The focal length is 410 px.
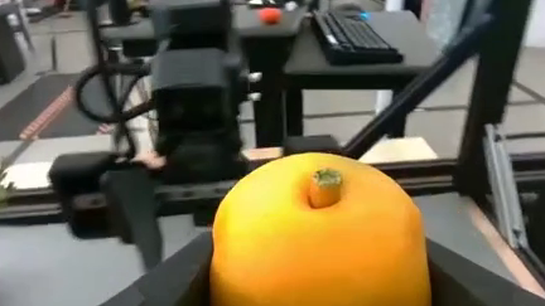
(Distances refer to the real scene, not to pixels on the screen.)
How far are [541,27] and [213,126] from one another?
4.419 meters

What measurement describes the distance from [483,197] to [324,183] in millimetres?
526

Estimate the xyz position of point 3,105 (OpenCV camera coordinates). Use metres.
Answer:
(-2.085, -0.369, 3.172)

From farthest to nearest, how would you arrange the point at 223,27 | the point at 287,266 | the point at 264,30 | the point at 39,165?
the point at 264,30 > the point at 39,165 > the point at 223,27 > the point at 287,266

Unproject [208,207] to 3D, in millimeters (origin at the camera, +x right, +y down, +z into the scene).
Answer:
(-44, 37, 278)

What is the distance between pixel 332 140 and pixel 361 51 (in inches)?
25.90

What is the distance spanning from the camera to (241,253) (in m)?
0.079

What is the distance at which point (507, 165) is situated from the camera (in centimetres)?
49.4

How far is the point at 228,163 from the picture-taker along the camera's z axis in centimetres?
27.2

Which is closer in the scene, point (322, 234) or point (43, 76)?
point (322, 234)

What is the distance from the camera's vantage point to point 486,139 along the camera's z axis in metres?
0.511

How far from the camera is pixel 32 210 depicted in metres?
0.553

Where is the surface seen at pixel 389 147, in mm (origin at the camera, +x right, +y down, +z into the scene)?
(188, -7, 661)

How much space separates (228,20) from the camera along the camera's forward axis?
29.4cm

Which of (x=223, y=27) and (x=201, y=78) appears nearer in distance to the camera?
(x=201, y=78)

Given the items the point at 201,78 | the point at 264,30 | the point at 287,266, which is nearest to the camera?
the point at 287,266

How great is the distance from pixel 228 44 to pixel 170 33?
0.040 meters

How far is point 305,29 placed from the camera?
113.9 centimetres

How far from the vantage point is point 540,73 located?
3.362 m

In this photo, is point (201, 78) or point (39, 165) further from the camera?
point (39, 165)

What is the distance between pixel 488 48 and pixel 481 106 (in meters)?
0.071

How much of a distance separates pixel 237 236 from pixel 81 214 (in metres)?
0.225

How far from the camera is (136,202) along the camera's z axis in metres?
0.238
